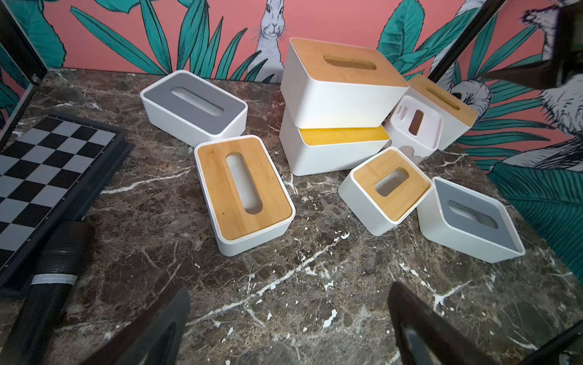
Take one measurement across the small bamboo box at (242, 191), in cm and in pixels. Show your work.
Actual size ≈ 12.4 cm
Opposite edges: (206, 202), (282, 181)
Apparent size = √((282 − 206)² + (202 − 181)²) = 79 px
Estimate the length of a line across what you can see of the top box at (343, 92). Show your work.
Actual size ≈ 15.1 cm
Opposite edges: (338, 127), (350, 45)
Apparent size = √((350 − 338)² + (127 − 45)²) = 83 px
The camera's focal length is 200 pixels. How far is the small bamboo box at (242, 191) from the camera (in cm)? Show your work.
Distance from the camera = focal length × actual size / apparent size = 200 × 12.4 / 79 = 31.4 cm
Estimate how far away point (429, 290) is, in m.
0.372
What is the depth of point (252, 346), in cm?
27.0
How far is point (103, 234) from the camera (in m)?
0.299
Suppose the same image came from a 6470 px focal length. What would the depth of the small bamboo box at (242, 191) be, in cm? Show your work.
Distance from the camera = focal length × actual size / apparent size = 6470 × 12.4 / 79 = 1015.5 cm
